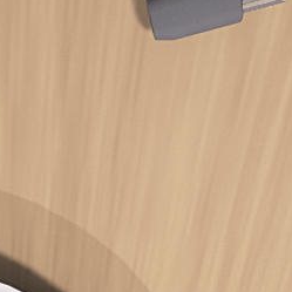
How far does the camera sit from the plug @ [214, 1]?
The plug @ [214, 1] sits about 174 mm away.

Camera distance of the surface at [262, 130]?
207 mm.

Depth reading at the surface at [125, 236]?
The depth is 221 mm.

